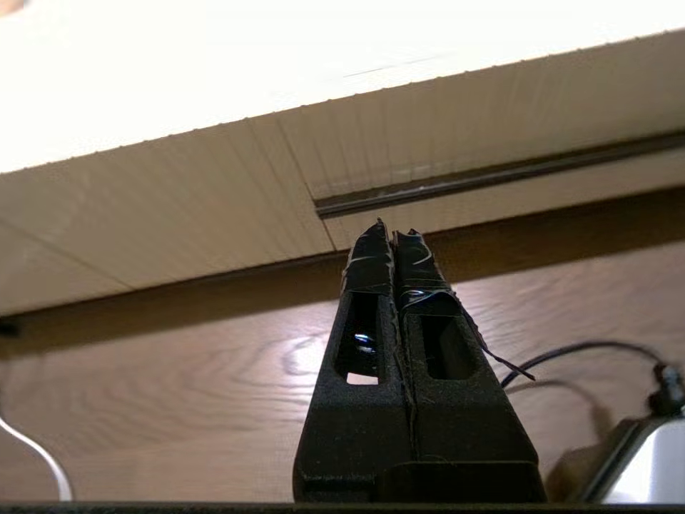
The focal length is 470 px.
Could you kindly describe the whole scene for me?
The view looks past a black gripper whose fingertips are wrapped in ragged dark material. Behind it is a cream-colored piece of furniture with a brightly lit top and a dark horizontal groove, next to a brown wood-grain surface. A white cord lies at the left, and a dark cable runs near a silvery-white object at the lower right.
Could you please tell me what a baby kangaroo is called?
A joey.
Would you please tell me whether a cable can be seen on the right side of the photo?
Yes, there is a dark cable on the right.
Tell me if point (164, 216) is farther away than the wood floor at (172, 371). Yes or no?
No
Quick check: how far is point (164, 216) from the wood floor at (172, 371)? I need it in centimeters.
33.5 centimetres
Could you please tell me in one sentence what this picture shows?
A black two-fingered gripper points toward a pale piece of furniture above a brown wood-grain surface.
